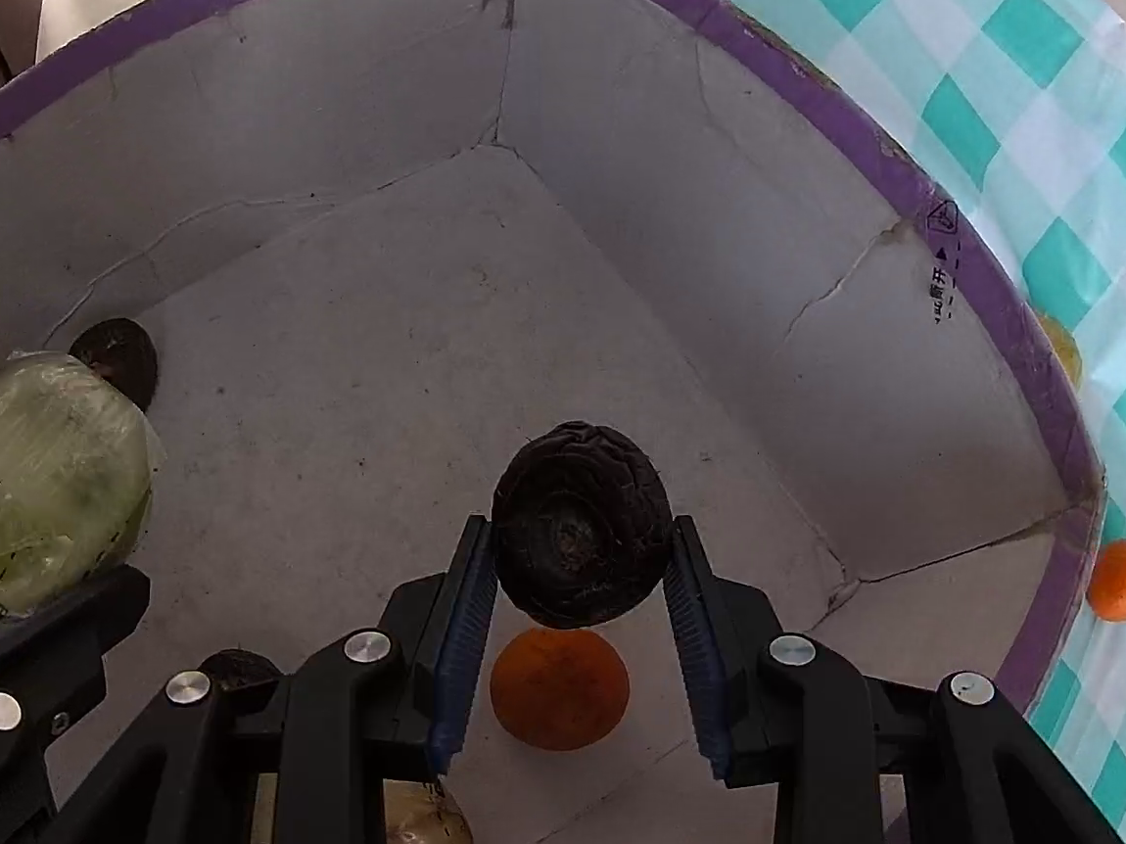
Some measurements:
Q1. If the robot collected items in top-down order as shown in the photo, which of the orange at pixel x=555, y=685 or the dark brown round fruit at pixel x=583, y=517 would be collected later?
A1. the orange

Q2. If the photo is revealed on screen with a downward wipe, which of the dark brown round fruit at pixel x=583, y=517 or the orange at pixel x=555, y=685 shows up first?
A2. the dark brown round fruit

